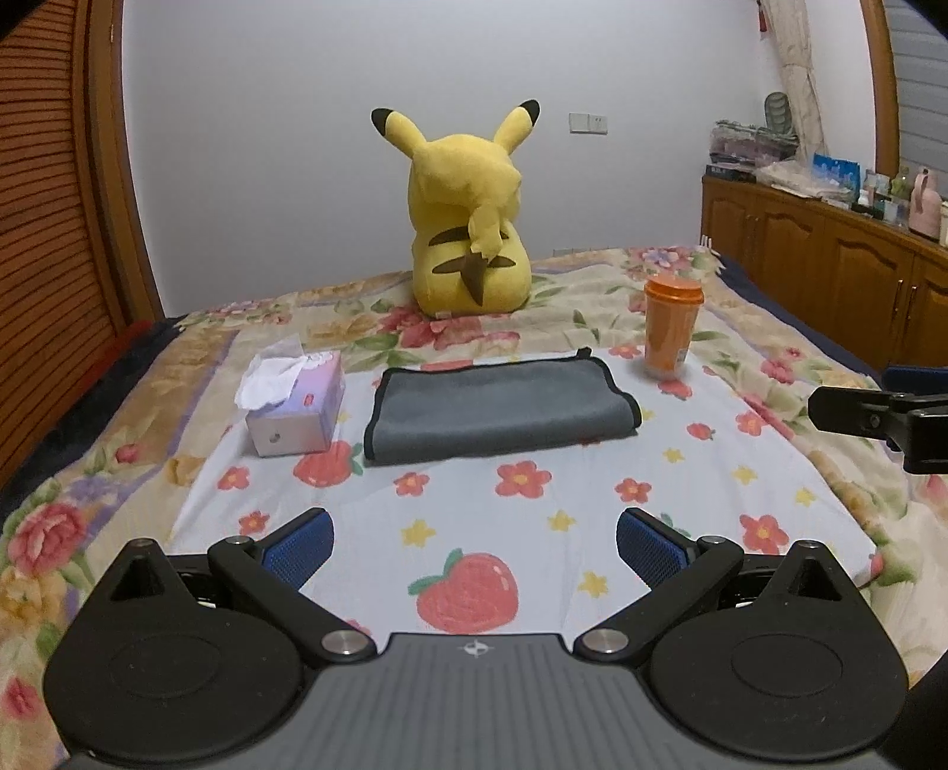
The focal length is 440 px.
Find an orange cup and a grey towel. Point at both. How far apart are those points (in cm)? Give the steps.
Orange cup: pixel (673, 300), depth: about 50.5 cm
Grey towel: pixel (554, 402), depth: about 51.5 cm
Offset across the image: about 20.1 cm
Depth offset = 51.5 - 50.5 = 1.0 cm
Total distance = sqrt(offset across the image^2 + depth offset^2) = sqrt(20.1^2 + 1.0^2) = 20.1 cm
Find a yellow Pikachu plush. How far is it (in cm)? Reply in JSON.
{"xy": [472, 263], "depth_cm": 75.4}
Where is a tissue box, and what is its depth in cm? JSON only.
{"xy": [297, 426], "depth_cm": 45.6}
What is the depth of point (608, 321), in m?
0.79
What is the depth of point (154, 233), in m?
1.45
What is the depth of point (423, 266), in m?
0.82
